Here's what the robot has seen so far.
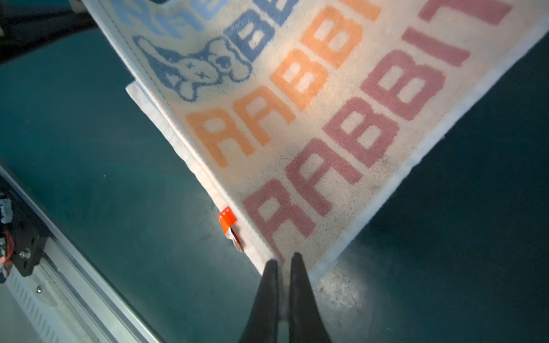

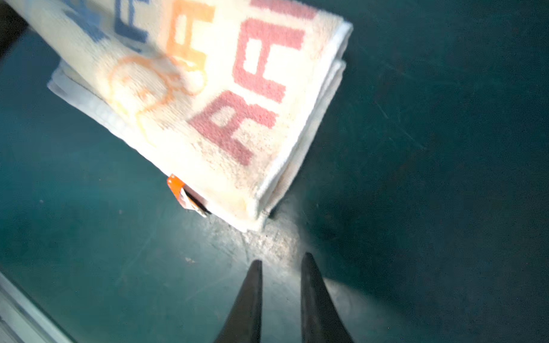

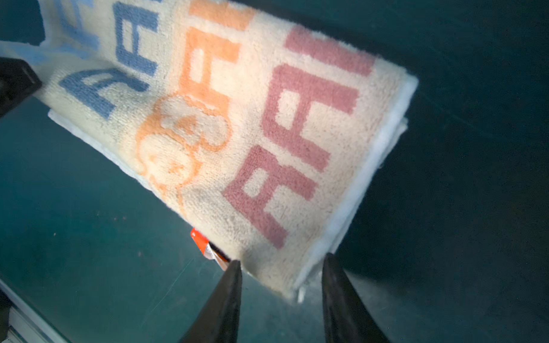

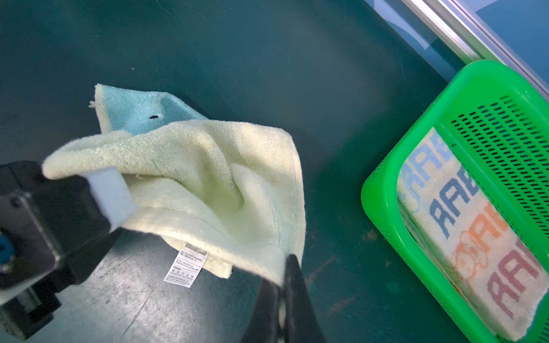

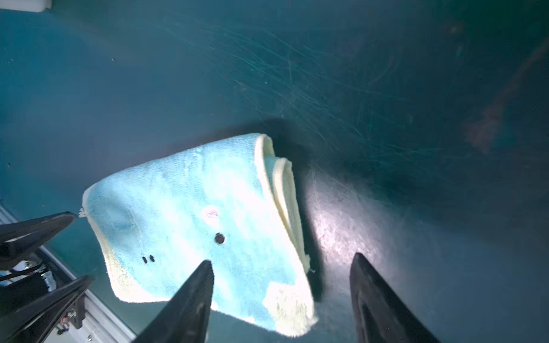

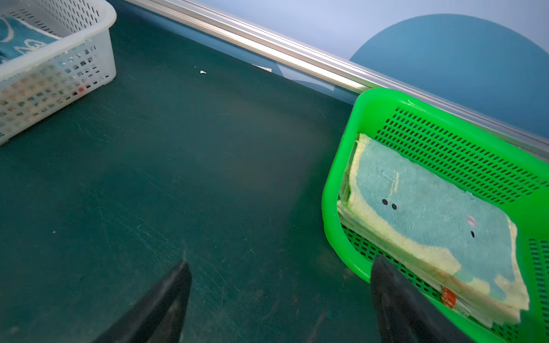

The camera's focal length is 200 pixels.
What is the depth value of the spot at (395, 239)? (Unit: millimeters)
275
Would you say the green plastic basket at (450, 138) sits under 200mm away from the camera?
no
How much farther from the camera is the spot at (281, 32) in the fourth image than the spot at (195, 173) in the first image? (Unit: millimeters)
95
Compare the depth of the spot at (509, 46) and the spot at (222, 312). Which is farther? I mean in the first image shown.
spot at (222, 312)
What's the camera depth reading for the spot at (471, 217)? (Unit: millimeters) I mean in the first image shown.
132
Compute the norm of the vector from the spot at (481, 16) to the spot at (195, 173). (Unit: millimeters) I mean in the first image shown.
237
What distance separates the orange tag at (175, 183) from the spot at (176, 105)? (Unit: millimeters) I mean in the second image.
46
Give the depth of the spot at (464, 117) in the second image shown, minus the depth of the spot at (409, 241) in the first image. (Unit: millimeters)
-41
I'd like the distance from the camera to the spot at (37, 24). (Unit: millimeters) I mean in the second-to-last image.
272
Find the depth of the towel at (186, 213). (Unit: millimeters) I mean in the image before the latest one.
169
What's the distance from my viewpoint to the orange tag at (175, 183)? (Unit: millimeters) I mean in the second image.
129
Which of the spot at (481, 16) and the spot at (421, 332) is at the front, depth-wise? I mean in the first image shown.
spot at (481, 16)
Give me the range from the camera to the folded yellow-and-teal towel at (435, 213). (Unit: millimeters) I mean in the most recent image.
302
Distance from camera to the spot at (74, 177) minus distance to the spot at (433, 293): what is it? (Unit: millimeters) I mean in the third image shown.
82
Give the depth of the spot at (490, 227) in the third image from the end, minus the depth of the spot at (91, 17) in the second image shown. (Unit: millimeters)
142
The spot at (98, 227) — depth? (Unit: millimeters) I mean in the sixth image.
256
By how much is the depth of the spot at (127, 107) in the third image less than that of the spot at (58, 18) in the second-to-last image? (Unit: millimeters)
127
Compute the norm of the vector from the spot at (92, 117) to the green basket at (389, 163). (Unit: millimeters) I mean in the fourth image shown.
336
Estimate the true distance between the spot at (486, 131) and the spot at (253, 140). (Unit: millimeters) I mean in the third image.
111
